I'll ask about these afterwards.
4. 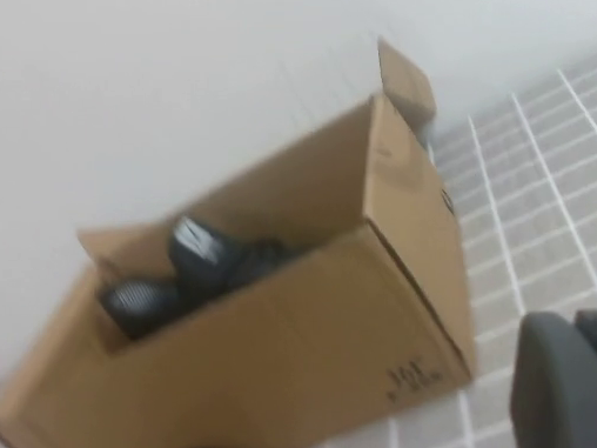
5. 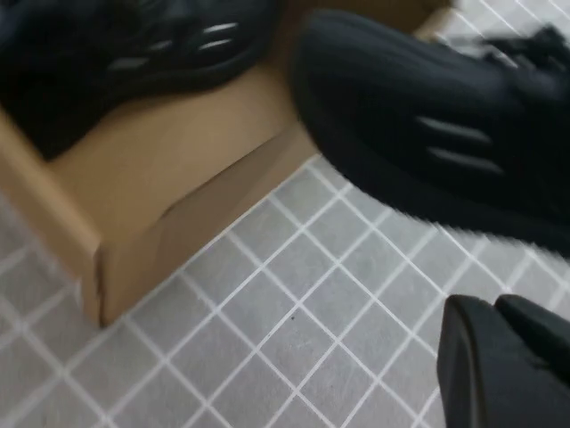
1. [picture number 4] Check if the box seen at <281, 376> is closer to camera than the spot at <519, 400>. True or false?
false
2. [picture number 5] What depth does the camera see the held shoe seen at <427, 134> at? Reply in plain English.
The held shoe seen at <427, 134> is at a depth of 21.3 cm.
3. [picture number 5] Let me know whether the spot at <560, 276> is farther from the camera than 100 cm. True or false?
false
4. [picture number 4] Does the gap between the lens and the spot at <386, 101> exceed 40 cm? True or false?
true
